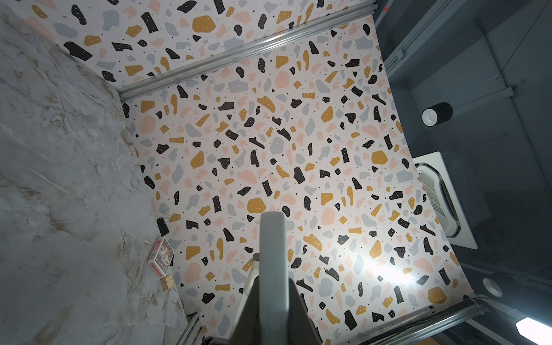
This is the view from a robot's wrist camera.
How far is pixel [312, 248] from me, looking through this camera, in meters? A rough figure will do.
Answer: 0.70 meters.
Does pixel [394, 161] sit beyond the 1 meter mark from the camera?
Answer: No.
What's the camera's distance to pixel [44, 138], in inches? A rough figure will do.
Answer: 13 inches.
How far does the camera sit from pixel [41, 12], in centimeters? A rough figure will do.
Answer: 40 centimeters.
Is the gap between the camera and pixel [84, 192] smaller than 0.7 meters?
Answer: Yes.
